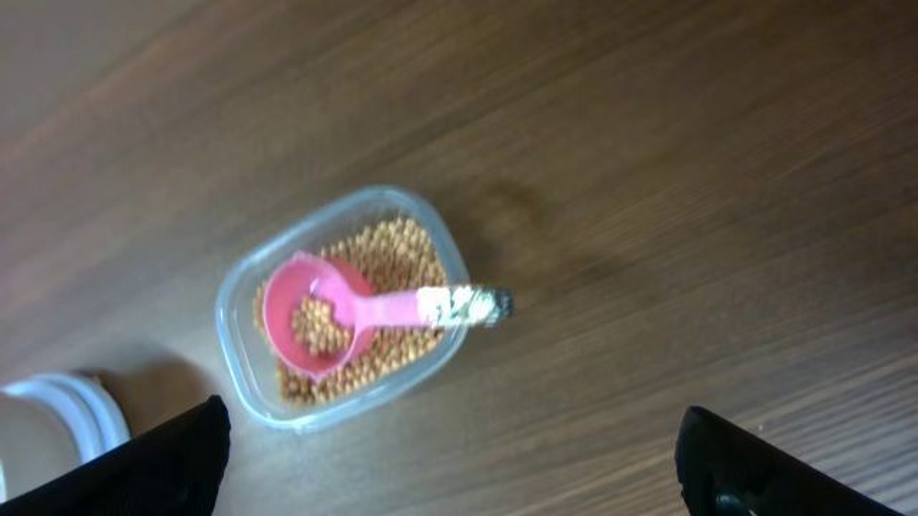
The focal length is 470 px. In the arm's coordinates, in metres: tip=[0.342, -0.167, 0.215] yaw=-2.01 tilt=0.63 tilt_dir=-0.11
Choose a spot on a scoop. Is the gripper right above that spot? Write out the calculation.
Scoop: at (464, 306)
Going straight down, the gripper lands at: (533, 361)
Error right in the image ≈ -0.031 m
Error up in the image ≈ 0.033 m
Image right, in the arm's axes = (cos(yaw), sin(yaw)) = (cos(-2.01), sin(-2.01)) = (-0.425, -0.905)
Image up, in the arm's axes = (-sin(yaw), cos(yaw)) = (0.905, -0.425)
Move = error right * image right + error up * image up = -0.031 * (-0.425, -0.905) + 0.033 * (0.905, -0.425) = (0.043, 0.014) m
Goal = tip + move = (0.342, -0.167) + (0.043, 0.014) = (0.385, -0.153) m
Length of the move = sqrt(0.043^2 + 0.014^2) = 0.045 m
Lined up (within 0.02 m)? 0.045 >= 0.02, so no
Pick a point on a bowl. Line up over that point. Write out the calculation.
Bowl: at (377, 202)
Going straight down, the gripper lands at: (533, 361)
Error right in the image ≈ -0.088 m
Error up in the image ≈ 0.097 m
Image right, in the arm's axes = (cos(yaw), sin(yaw)) = (cos(-2.01), sin(-2.01)) = (-0.425, -0.905)
Image up, in the arm's axes = (-sin(yaw), cos(yaw)) = (0.905, -0.425)
Move = error right * image right + error up * image up = -0.088 * (-0.425, -0.905) + 0.097 * (0.905, -0.425) = (0.125, 0.038) m
Goal = tip + move = (0.342, -0.167) + (0.125, 0.038) = (0.467, -0.129) m
Length of the move = sqrt(0.125^2 + 0.038^2) = 0.131 m
Lined up to begin with (within 0.02 m)? 0.131 >= 0.02, so no
